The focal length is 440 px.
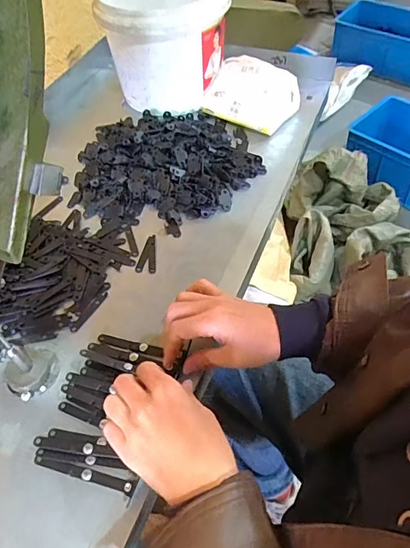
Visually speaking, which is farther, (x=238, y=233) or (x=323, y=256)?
(x=323, y=256)

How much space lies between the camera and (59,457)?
373 millimetres

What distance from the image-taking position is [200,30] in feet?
1.910

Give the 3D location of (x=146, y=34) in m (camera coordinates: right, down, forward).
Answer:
(-0.075, -0.308, 0.561)

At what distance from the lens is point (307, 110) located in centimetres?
68.3

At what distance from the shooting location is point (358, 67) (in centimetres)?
203.4

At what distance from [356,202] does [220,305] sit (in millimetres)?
1250

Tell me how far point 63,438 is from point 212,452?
0.147 meters

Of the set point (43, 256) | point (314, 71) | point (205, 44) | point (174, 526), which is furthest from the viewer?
point (314, 71)

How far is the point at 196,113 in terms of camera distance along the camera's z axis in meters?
0.667

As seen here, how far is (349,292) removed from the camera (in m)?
0.390

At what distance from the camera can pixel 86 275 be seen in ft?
1.590

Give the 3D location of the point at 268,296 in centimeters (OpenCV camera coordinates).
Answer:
(18.4, 6.5, 128.6)

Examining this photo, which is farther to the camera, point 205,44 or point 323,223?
point 323,223

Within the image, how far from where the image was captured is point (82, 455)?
1.215ft

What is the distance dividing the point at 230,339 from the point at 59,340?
180mm

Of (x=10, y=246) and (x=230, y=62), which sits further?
(x=230, y=62)

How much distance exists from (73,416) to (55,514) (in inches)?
2.98

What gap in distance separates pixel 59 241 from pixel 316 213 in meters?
1.012

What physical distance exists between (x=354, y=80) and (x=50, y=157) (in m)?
1.840

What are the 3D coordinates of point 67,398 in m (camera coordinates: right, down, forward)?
(-0.125, 0.112, 0.403)

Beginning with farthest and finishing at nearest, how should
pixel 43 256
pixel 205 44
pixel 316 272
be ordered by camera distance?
pixel 316 272 > pixel 205 44 > pixel 43 256

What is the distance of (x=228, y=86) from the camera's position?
2.068ft
